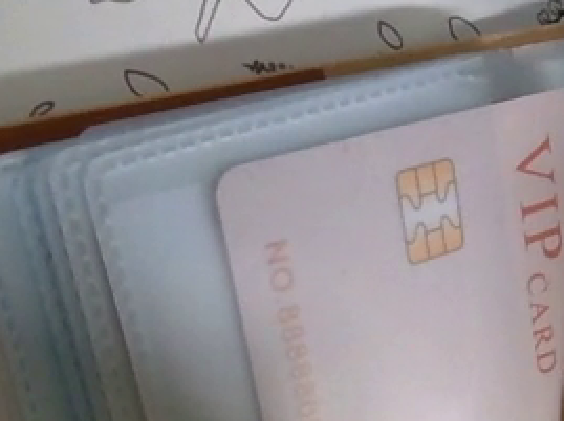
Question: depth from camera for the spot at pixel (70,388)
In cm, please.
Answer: about 8.2 centimetres

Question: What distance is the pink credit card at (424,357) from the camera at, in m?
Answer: about 0.096 metres

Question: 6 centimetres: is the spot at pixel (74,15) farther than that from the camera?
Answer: yes

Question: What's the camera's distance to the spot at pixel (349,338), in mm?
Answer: about 91 millimetres

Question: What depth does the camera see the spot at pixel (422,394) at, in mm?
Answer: about 96 millimetres

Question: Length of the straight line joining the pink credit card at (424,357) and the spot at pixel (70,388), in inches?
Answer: about 1.6 inches

